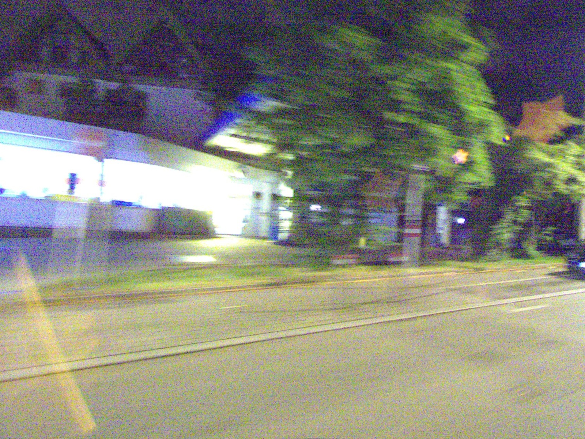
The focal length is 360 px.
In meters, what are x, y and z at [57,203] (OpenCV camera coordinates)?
(-9.47, -0.62, 15.25)

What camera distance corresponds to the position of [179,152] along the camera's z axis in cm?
1730

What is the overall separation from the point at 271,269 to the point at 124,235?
9.33m

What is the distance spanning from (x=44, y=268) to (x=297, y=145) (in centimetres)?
660

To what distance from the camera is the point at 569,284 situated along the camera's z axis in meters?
8.50

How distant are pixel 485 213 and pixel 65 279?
12131mm

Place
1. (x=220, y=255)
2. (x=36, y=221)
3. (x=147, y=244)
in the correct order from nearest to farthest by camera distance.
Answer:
1. (x=220, y=255)
2. (x=147, y=244)
3. (x=36, y=221)

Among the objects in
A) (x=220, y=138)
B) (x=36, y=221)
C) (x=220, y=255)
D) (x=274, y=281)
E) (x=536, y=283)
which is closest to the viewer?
(x=274, y=281)

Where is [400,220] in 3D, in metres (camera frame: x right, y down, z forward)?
(9.28, 0.04, 30.44)

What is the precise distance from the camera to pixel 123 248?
11917mm

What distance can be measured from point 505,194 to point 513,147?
147 cm

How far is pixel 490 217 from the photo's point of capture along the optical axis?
1203 centimetres

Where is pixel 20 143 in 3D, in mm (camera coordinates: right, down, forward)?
(-10497, -2820, 14696)

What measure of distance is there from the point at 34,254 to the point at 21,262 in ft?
4.16

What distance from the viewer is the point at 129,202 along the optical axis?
16.4 meters

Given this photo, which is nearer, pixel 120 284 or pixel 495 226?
pixel 120 284

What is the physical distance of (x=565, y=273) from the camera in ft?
32.5

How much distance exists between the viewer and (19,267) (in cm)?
879

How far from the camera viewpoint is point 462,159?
833cm

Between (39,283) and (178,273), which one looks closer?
(39,283)

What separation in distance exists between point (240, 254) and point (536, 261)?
10.6 m

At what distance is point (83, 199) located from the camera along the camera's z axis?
15.6 m

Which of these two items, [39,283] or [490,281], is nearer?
[39,283]
